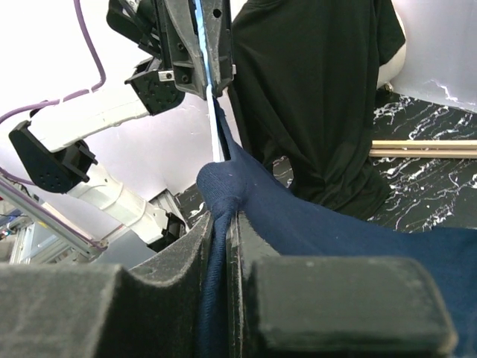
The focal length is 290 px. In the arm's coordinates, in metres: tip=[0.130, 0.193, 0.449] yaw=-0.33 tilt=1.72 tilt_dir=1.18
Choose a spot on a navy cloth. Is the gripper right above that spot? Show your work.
Navy cloth: pixel (231, 179)
Spot straight below the gripper: (223, 214)
Gap right in the picture ~ 0.009 m
Gap up in the picture ~ 0.015 m
Picture right, in the arm's axes = (cos(yaw), sin(yaw)) = (cos(-0.33), sin(-0.33)) = (0.946, -0.324)
Picture up, in the arm's axes = (-sin(yaw), cos(yaw)) = (0.324, 0.946)
Move = gap right * picture right + gap up * picture up = 0.009 * (0.946, -0.324) + 0.015 * (0.324, 0.946) = (0.013, 0.011) m
Goal = tip + move = (0.130, 0.193) + (0.013, 0.011) = (0.143, 0.204) m
Distance to move = sqrt(0.013**2 + 0.011**2) = 0.017 m
Lined up (within 0.02 m)? 0.017 < 0.02, so yes
